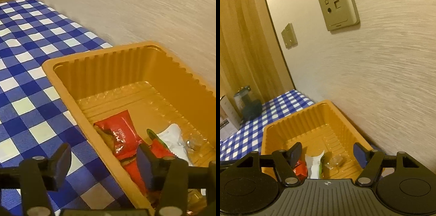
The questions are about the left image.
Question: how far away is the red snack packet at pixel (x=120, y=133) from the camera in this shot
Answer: 27.3 cm

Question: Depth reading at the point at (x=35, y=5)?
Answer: 55.6 cm

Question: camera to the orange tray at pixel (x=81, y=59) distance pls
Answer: 30.5 cm

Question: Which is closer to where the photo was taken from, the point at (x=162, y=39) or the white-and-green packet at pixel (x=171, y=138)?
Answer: the white-and-green packet at pixel (x=171, y=138)

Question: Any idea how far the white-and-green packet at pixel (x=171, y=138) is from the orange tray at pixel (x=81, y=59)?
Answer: 16.2 cm

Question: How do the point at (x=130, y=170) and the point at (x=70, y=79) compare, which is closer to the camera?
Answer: the point at (x=130, y=170)

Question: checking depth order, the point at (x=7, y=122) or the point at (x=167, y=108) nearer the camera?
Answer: the point at (x=7, y=122)

